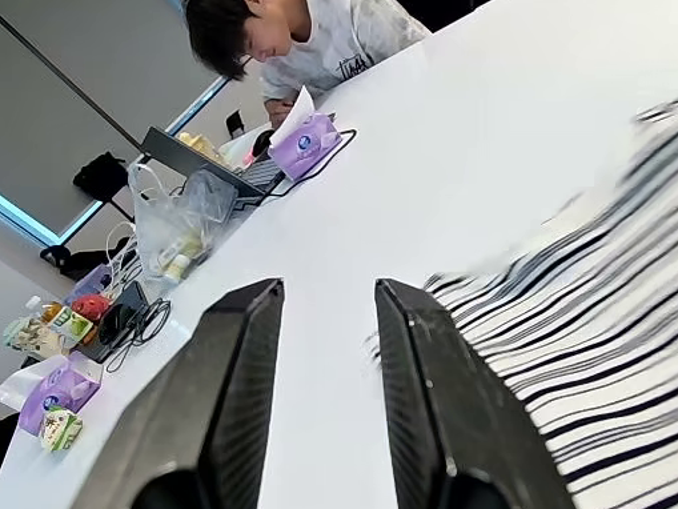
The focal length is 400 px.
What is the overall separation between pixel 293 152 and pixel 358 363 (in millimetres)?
514

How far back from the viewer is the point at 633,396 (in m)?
0.17

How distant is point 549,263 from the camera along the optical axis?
0.25 meters

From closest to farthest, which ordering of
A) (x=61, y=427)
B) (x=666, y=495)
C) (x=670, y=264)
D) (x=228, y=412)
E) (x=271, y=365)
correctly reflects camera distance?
(x=228, y=412) → (x=271, y=365) → (x=666, y=495) → (x=670, y=264) → (x=61, y=427)

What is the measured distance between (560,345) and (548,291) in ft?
0.12

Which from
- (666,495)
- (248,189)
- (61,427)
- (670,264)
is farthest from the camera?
(248,189)

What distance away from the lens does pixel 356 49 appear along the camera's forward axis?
97.8 cm

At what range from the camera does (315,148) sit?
72.9 centimetres

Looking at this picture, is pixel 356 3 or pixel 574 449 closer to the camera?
pixel 574 449

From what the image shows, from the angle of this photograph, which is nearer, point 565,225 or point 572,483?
point 572,483

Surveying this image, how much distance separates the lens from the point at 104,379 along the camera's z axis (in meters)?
0.67

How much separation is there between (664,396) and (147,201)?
2.633 ft

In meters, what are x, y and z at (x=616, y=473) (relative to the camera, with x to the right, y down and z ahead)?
(0.109, 0.086, 0.155)

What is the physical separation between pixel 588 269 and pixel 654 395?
7.9 cm

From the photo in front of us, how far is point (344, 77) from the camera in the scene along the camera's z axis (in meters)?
1.03

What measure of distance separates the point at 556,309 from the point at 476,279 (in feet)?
0.21

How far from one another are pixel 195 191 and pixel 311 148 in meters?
0.26

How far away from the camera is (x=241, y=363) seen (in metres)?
0.07

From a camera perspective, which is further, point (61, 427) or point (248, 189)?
point (248, 189)

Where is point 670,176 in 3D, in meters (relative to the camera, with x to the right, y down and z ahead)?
(0.191, -0.045, 0.233)

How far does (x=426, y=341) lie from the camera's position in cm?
6.8

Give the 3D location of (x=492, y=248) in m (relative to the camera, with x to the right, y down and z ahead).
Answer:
(0.111, -0.004, 0.292)

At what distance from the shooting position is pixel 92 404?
623 mm
